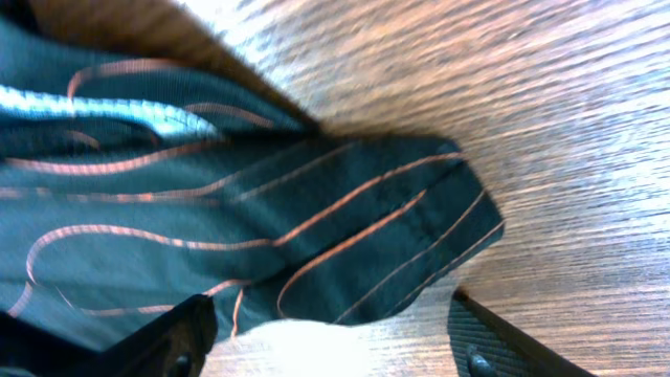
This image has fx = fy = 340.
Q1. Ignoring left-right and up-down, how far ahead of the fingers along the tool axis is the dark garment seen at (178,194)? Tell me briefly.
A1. It's 0.2 inches.

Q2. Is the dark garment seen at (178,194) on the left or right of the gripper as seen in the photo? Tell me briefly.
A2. left

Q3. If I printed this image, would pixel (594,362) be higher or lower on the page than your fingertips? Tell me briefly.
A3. Pixel (594,362) is lower in the image.

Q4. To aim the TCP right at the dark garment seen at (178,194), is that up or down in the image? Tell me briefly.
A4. The gripper should go up.

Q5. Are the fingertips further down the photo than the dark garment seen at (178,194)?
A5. Yes.

